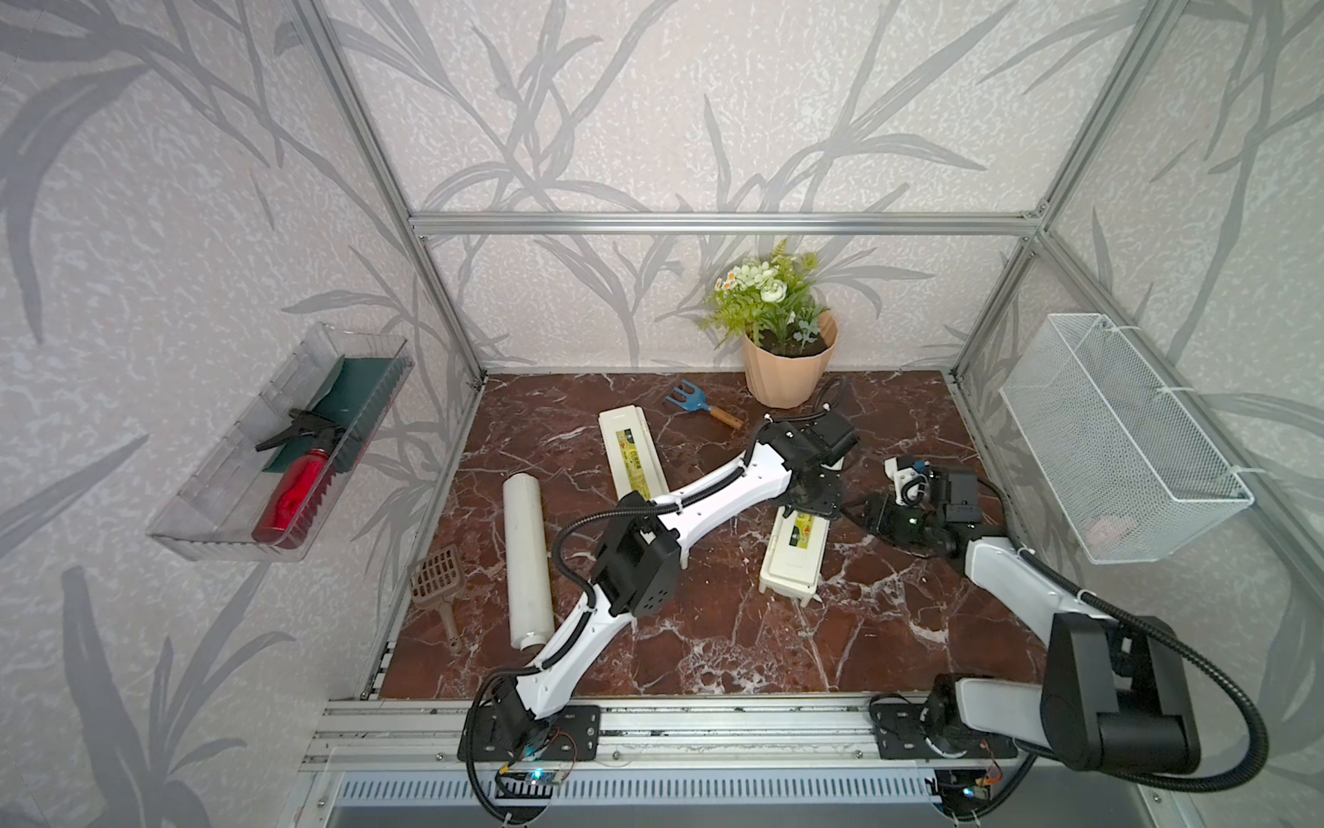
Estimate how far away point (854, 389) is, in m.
1.20
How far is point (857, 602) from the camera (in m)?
0.88
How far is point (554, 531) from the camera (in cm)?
96.6
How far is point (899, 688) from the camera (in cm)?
79.6
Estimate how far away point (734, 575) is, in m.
0.91
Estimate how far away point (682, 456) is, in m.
1.08
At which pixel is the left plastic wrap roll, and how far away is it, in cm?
(527, 558), 88.3 cm
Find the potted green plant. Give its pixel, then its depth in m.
(789, 349), 1.111 m
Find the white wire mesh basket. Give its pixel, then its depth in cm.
(1105, 473), 87.0 cm
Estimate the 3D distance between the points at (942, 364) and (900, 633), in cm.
69.5
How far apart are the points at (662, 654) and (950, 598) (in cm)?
50.7
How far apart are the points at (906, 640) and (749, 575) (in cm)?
27.5
